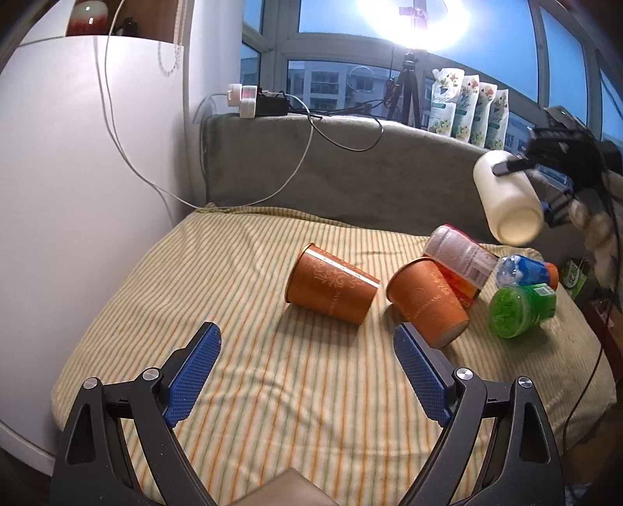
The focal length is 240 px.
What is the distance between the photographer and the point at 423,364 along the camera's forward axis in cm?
7.8

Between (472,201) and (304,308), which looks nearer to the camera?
(304,308)

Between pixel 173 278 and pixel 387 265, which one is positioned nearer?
pixel 173 278

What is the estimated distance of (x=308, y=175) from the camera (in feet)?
1.46

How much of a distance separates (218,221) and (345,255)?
24.5 cm

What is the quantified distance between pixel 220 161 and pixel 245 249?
0.768ft

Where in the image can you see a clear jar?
(460,255)

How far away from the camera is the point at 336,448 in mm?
140

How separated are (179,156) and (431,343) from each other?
55.7cm

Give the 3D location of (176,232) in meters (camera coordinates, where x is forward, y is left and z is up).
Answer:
(0.389, 0.238, 0.048)

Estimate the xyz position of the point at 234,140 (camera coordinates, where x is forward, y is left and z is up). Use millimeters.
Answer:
(429, 147, 240)

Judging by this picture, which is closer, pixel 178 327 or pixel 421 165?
pixel 178 327

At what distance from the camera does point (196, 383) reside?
0.263 ft

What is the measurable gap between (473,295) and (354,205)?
291mm

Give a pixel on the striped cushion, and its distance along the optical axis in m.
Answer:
(253, 369), 0.199 m

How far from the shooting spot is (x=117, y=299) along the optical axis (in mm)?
246

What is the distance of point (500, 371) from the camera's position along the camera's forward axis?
182 millimetres

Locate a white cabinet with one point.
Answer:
[78, 194]

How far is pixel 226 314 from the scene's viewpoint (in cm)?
25.1

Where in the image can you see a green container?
(520, 309)

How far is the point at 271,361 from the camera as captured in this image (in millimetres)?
208
